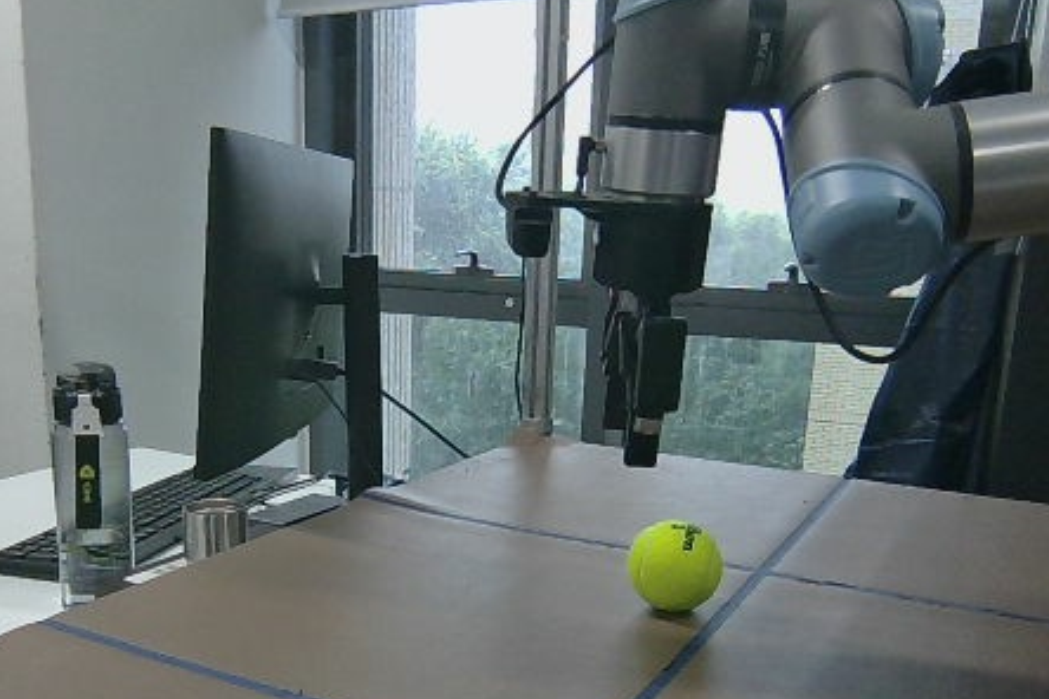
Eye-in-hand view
the ball at (672,558) physical width	65 millimeters
depth at the ball at (672,558)	779 millimeters
